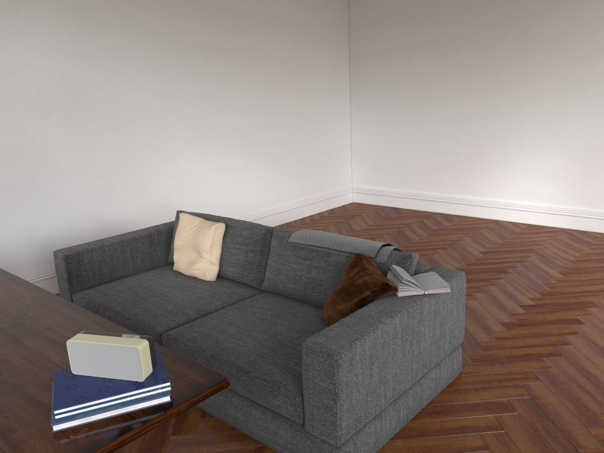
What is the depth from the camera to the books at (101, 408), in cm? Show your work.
Opposite edges: (52, 416), (169, 392)
Real size across the view: about 39.4 cm
Size in pixels = sqrt((169 - 52)^2 + (416 - 392)^2) = 119 px
Focal length: about 520 px
Distance = focal length * real size / size in pixels = 520 * 39.4 / 119 = 172.2 cm
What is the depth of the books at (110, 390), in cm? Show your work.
Opposite edges: (52, 397), (165, 368)
Real size across the view: about 38.4 cm
Size in pixels = sqrt((165 - 52)^2 + (397 - 368)^2) = 117 px
Distance = focal length * real size / size in pixels = 520 * 38.4 / 117 = 170.7 cm
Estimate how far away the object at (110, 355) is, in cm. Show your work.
Opposite edges: (67, 352), (151, 359)
Real size across the view: about 27.7 cm
Size in pixels = sqrt((151 - 67)^2 + (359 - 352)^2) = 84 px
Distance = focal length * real size / size in pixels = 520 * 27.7 / 84 = 171.5 cm
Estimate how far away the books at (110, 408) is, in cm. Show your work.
Opposite edges: (51, 421), (169, 397)
Real size across the view: about 39.7 cm
Size in pixels = sqrt((169 - 51)^2 + (421 - 397)^2) = 120 px
Distance = focal length * real size / size in pixels = 520 * 39.7 / 120 = 172.0 cm
